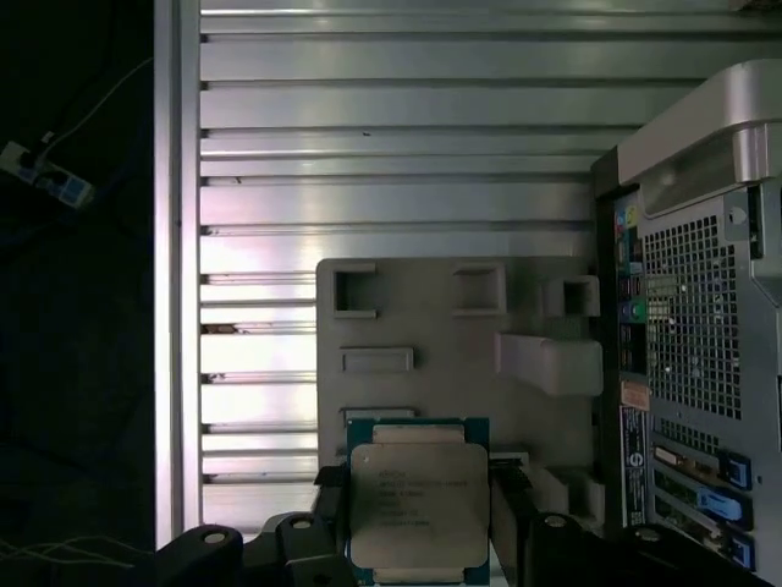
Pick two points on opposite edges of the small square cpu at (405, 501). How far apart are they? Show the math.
Real size ≈ 4.0 cm
Edges: (351, 501), (488, 501)
Apparent size = 488 - 351 = 137 px
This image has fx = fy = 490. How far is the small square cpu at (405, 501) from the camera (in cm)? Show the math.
Depth = focal length × real size / apparent size = 490 × 4.0 / 137 = 14.3 cm
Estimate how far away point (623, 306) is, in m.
0.366
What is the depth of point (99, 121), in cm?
120.7
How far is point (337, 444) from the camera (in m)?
0.376
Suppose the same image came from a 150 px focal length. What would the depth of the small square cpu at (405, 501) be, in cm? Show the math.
Depth = focal length × real size / apparent size = 150 × 4.0 / 137 = 4.4 cm
